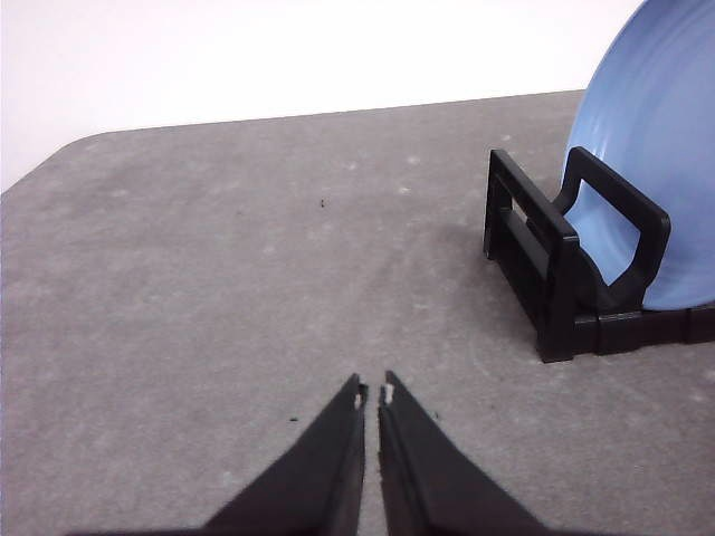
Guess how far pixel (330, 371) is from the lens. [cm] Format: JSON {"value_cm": 28.7}
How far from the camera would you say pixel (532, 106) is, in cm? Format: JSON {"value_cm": 66.1}
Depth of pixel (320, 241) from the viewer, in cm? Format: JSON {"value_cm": 41.0}
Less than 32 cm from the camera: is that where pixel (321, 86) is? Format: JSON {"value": false}
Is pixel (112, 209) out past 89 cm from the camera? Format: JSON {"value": false}
